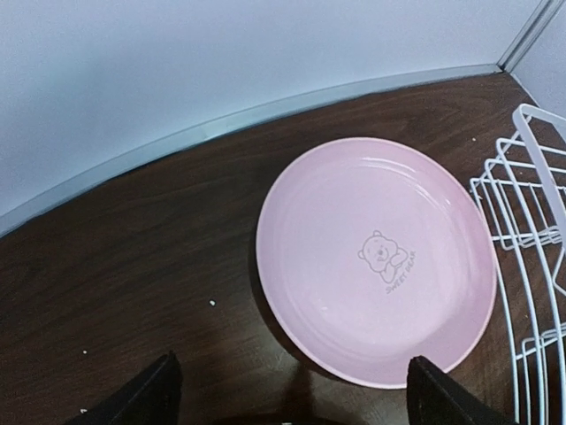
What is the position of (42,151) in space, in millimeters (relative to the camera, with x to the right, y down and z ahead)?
(-216, -61, 192)

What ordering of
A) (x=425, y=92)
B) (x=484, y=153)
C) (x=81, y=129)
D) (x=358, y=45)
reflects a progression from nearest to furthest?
(x=81, y=129) < (x=358, y=45) < (x=484, y=153) < (x=425, y=92)

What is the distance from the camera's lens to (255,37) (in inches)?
8.59

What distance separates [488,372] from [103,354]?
319 millimetres

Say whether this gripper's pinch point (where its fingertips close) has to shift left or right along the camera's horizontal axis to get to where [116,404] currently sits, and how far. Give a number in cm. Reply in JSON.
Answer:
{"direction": "left", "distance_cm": 4.6}

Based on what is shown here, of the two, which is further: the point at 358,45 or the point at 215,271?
the point at 358,45

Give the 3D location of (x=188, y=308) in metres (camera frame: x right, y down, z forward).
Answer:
(-0.073, 0.062, 0.199)

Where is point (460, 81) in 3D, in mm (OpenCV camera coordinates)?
(250, -205, 357)

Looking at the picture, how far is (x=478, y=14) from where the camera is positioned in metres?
0.295

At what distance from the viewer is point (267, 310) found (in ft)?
0.677

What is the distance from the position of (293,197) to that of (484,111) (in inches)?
12.67

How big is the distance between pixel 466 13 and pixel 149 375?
1.572 feet

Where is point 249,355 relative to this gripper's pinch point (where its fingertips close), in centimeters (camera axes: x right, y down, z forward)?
(-2.9, 4.0, 9.9)

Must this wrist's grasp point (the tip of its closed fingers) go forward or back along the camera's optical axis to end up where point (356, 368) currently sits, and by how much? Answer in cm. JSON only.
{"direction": "forward", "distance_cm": 8.6}

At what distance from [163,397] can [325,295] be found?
14.7 centimetres

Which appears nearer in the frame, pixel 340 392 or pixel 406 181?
pixel 340 392

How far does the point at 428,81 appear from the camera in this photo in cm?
34.1

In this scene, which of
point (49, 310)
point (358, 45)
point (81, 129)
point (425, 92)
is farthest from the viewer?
point (425, 92)

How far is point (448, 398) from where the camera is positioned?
0.205ft

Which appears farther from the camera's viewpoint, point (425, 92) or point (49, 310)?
point (425, 92)

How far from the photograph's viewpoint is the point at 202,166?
0.246 metres

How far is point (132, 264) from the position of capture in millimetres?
205

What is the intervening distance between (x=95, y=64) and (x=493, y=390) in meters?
0.421

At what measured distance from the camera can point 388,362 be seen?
0.619 ft

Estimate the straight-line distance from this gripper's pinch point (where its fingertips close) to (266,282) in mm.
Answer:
102

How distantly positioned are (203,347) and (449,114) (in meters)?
0.364

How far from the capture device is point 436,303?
218 millimetres
